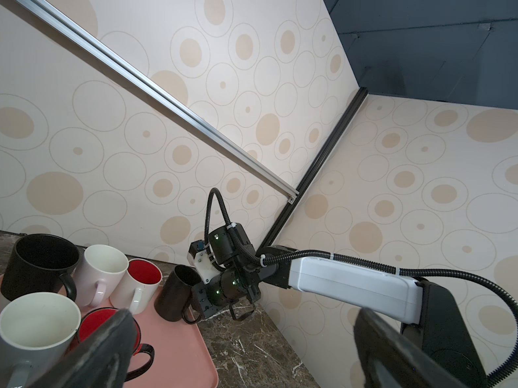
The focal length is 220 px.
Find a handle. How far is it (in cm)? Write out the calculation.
Position in the image: (66, 279)
Endpoints: (63, 273), (75, 300)
Size in the image = √((75 - 63)² + (300 - 273)²) = 30 px
True size ≈ 4.5 cm
Depth = focal length × true size / size in the image = 220 × 4.5 / 30 = 33.0 cm
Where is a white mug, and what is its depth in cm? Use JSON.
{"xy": [90, 278], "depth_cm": 39.0}
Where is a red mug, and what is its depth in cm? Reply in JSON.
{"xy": [99, 315], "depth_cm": 34.5}
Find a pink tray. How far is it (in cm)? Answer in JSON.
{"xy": [183, 372], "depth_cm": 43.4}
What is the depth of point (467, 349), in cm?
26.1
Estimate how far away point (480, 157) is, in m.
0.636
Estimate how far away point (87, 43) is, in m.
0.430
